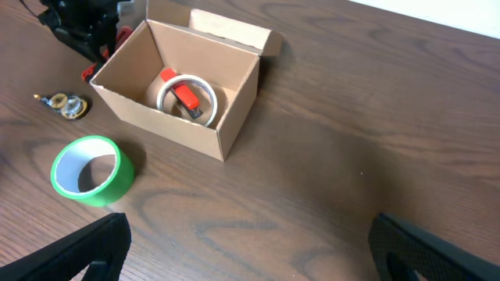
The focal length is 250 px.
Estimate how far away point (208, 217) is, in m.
0.354
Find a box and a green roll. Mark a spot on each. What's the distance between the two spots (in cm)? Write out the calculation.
Box: pixel (186, 39), depth: about 39.2 cm
Green roll: pixel (92, 147), depth: about 36.8 cm
Offset in the image plane: about 21.2 cm
Depth offset = 39.2 - 36.8 = 2.4 cm
Distance = sqrt(offset in the image plane^2 + depth offset^2) = sqrt(21.2^2 + 2.4^2) = 21.3 cm
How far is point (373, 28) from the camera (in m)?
0.533
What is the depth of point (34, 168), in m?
0.383
